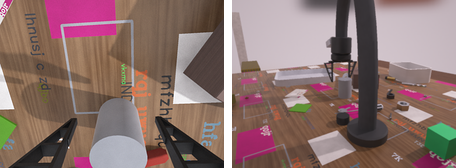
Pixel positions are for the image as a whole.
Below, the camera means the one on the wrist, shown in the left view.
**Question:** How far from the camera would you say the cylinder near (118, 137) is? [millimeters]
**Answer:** About 124 millimeters from the camera.

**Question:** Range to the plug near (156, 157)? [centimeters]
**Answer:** 19.5 centimeters, roughly.

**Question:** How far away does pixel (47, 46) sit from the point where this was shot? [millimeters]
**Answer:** 167 millimeters, roughly.

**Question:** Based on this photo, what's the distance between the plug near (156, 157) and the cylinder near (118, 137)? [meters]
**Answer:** 0.099 meters or so.

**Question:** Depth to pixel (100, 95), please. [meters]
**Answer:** Somewhere near 0.184 meters.

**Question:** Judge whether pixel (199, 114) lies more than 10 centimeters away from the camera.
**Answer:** yes

